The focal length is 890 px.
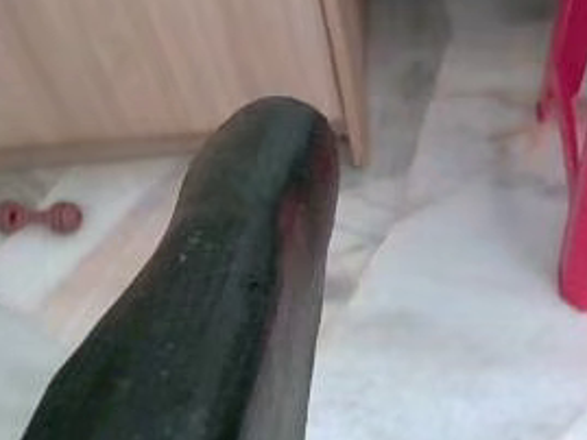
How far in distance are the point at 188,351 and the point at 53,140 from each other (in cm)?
109.5

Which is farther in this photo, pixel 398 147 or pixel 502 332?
pixel 398 147

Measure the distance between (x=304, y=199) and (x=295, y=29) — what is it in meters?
0.885

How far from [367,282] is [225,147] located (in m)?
0.920

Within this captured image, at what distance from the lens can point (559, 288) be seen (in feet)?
3.098

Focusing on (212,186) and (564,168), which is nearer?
(212,186)

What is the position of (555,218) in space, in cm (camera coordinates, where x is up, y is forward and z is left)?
(0.0, 100.6, -30.5)

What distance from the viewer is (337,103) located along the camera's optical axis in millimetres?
1036

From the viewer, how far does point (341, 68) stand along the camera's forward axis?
991 millimetres

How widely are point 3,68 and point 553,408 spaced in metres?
0.697

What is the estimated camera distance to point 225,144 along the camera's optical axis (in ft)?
0.315

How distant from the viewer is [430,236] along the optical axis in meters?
1.028

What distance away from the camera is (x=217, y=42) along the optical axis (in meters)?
0.973

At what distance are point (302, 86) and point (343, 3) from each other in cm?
10.7

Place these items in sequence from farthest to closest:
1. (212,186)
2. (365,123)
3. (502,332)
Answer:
1. (365,123)
2. (502,332)
3. (212,186)

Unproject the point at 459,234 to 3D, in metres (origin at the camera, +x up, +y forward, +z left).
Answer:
(-0.017, 1.022, -0.193)

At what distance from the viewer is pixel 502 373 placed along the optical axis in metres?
0.898

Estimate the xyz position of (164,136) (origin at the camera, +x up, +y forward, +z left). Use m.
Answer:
(0.104, 1.100, 0.154)

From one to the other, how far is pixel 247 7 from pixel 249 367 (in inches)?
35.50

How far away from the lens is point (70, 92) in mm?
1049

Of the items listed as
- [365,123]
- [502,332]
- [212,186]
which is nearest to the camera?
[212,186]

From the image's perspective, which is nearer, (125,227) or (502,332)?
(502,332)

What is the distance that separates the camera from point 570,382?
0.875 metres
